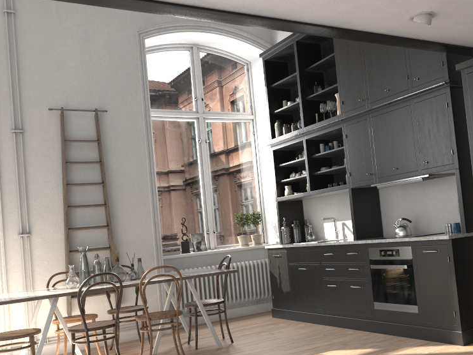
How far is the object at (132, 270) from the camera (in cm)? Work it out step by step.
Opposite edges: (126, 252), (130, 280)
Real size ≈ 28.7 cm
Size in the image = √((130 - 126)² + (280 - 252)²) = 28 px
Focal length ≈ 570 px
Depth = focal length × real size / size in the image = 570 × 28.7 / 28 = 584.2 cm
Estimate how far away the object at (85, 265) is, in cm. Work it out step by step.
Opposite edges: (79, 246), (81, 284)
Real size ≈ 37.7 cm
Size in the image = √((81 - 79)² + (284 - 246)²) = 38 px
Depth = focal length × real size / size in the image = 570 × 37.7 / 38 = 565.5 cm
